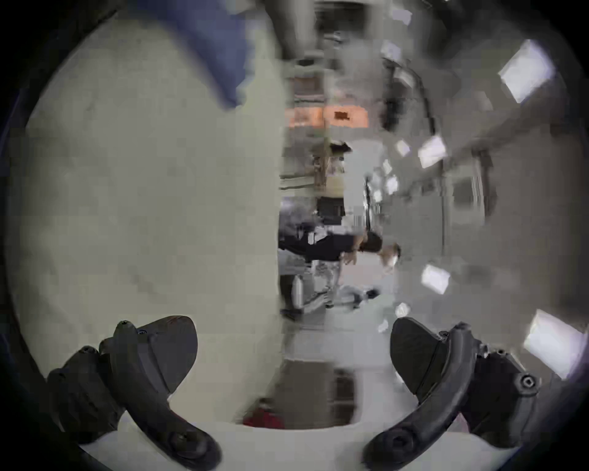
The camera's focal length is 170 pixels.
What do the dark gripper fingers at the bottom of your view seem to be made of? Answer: They seem to be made of black plastic.
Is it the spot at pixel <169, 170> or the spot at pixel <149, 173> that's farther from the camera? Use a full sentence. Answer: Measured from the camera, the farther of the spot at pixel <169, 170> and the spot at pixel <149, 173> is the spot at pixel <169, 170>.
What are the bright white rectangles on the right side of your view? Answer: Ceiling lights
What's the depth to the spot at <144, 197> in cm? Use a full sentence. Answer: The range from the camera to the spot at <144, 197> is 23 centimetres.
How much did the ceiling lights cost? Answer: I can't tell what the lights cost from a photo.
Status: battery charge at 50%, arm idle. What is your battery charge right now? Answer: My battery charge is at 50%.
